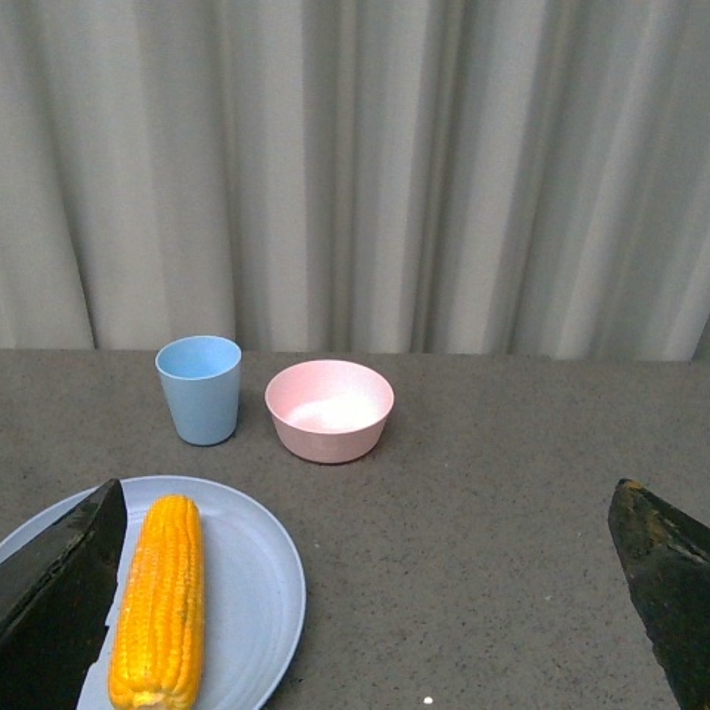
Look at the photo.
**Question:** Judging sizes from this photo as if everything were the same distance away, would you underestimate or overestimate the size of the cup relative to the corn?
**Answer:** underestimate

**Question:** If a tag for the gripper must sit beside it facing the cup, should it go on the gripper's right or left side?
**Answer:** left

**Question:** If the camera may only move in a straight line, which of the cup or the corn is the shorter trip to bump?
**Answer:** the corn

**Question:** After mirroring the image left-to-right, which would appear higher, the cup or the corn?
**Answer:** the cup

